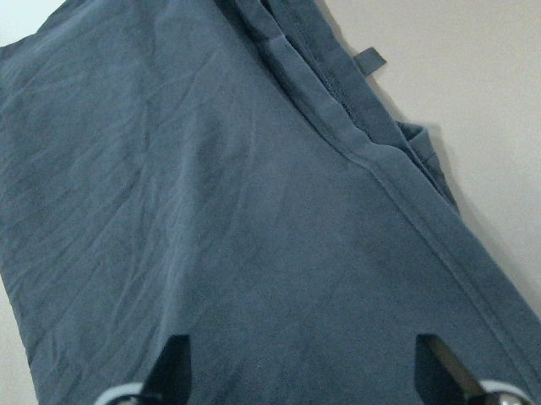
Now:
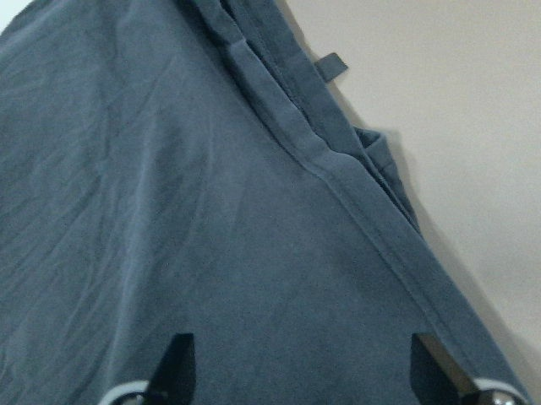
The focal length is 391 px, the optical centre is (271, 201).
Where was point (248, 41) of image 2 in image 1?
[288, 37]
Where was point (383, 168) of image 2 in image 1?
[426, 160]
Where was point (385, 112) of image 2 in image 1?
[426, 104]
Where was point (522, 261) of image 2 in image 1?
out of view
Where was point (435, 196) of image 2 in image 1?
[479, 185]
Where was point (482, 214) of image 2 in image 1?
[526, 202]
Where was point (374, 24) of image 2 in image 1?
[412, 18]
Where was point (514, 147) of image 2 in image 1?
out of view
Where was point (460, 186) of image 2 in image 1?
[503, 175]
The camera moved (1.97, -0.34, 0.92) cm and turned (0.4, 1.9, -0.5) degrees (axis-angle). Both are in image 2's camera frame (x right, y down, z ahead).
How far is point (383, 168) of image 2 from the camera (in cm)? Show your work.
Match in image 1: (426, 160)
Lens distortion: small
Corrected for the turn = (426, 160) rotated by (-0.4, -1.9, 0.5) degrees = (411, 165)
Shift in x = 411 - 383 = 28 px
Pixels from centre = 411 - 271 = 140 px
Depth = (focal length * move right - pixels from centre * move ahead) / shift = (391 * 1.97 - 140 * 0.92) / 28 = (770.27 - 128.8) / 28 = 641.47 / 28 = 22.9 cm
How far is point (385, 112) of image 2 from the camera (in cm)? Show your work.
Match in image 1: (426, 104)
Lens distortion: small
Corrected for the turn = (426, 104) rotated by (-0.4, -1.9, 0.5) degrees = (412, 109)
Shift in x = 412 - 385 = 27 px
Pixels from centre = 412 - 271 = 141 px
Depth = (focal length * move right - pixels from centre * move ahead) / shift = (391 * 1.97 - 141 * 0.92) / 27 = (770.27 - 129.72) / 27 = 640.55 / 27 = 23.7 cm
